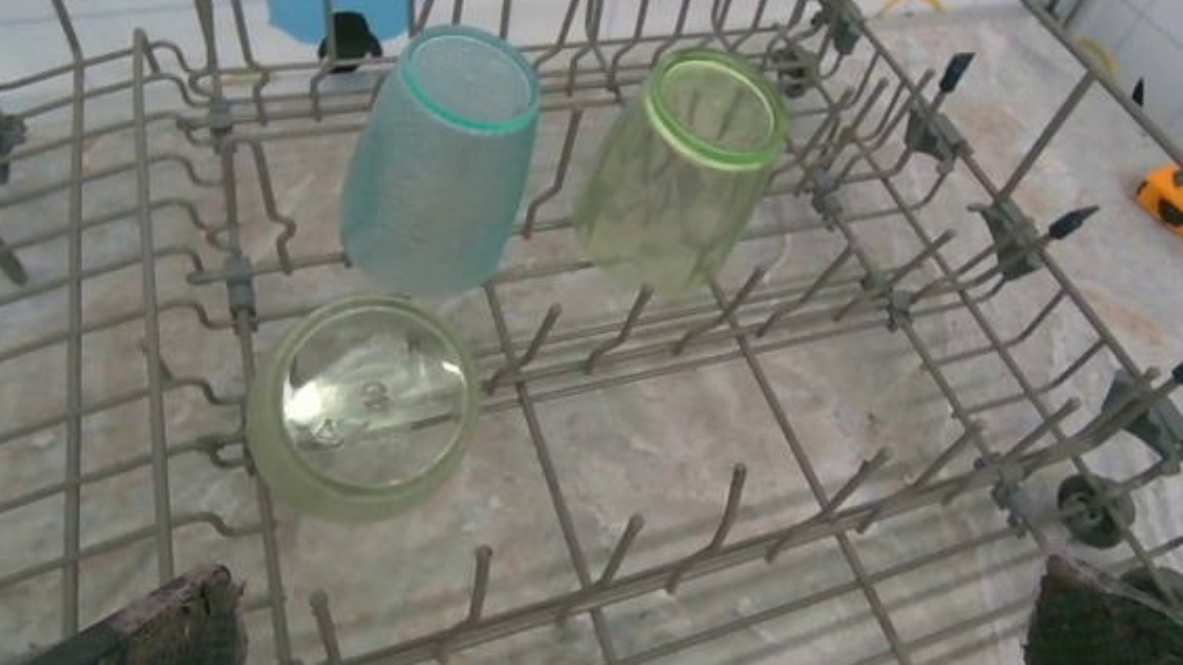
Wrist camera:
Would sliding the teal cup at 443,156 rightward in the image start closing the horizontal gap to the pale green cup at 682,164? yes
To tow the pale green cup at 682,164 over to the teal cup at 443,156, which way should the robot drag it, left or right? left
